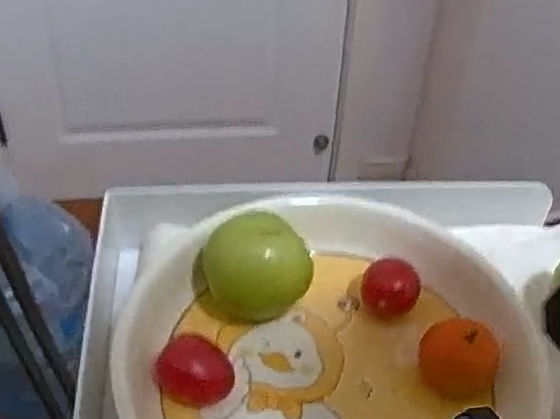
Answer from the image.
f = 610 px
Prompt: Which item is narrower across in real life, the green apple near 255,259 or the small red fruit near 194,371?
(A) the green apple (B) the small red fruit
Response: B

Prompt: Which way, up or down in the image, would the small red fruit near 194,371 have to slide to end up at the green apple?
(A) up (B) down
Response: A

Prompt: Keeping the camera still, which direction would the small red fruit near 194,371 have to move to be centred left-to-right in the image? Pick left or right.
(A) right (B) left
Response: A

